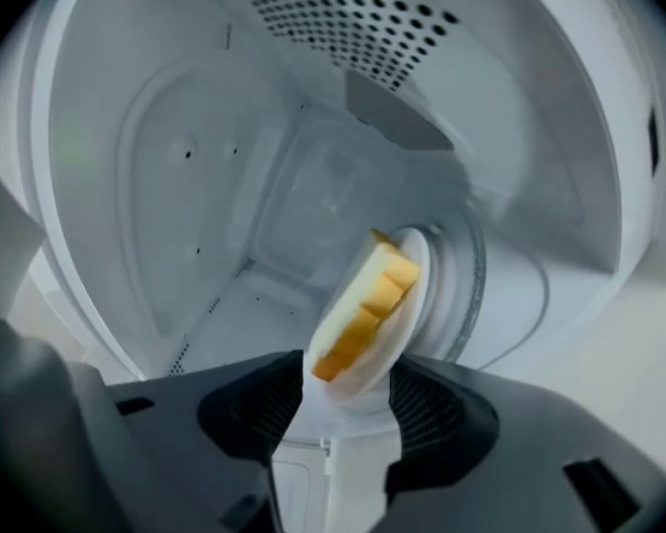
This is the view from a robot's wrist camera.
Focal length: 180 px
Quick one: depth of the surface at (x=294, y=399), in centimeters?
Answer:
9cm
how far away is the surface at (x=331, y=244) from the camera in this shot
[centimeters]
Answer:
32cm
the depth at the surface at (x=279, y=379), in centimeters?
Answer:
7cm
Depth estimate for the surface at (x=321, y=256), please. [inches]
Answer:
13in
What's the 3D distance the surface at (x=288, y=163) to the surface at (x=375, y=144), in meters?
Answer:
0.13m
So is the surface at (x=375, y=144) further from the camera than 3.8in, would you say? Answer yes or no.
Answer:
Yes
